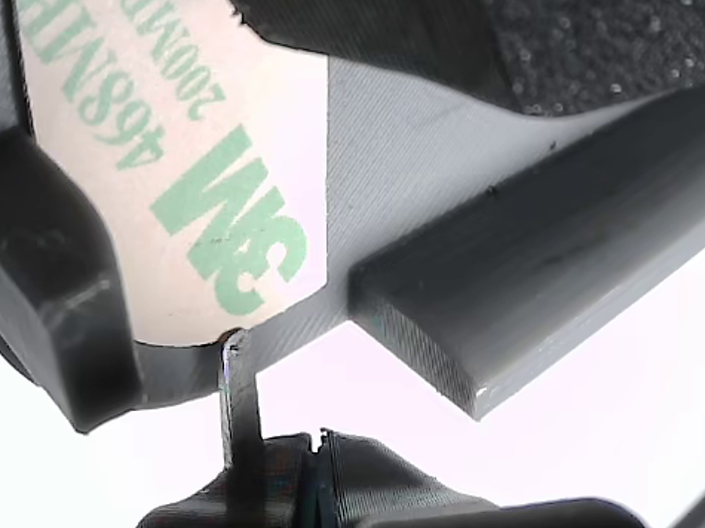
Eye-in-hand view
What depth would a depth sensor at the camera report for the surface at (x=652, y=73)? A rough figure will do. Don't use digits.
sixty-five millimetres
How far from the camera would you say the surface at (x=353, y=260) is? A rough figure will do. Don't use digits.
one hundred twenty-one millimetres
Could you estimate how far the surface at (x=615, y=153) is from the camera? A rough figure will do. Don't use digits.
one hundred forty-one millimetres
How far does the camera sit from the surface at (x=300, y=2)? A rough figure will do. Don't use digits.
sixty-six millimetres
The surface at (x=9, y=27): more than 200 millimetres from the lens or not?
no
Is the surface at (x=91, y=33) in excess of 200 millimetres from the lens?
no
